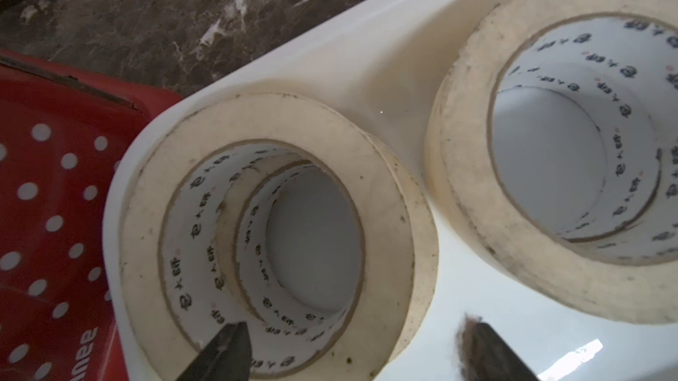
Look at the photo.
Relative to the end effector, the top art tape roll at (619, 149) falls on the right.
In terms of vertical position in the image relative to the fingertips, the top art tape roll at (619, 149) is further up.
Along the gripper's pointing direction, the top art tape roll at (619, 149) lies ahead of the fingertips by 8.1 cm.
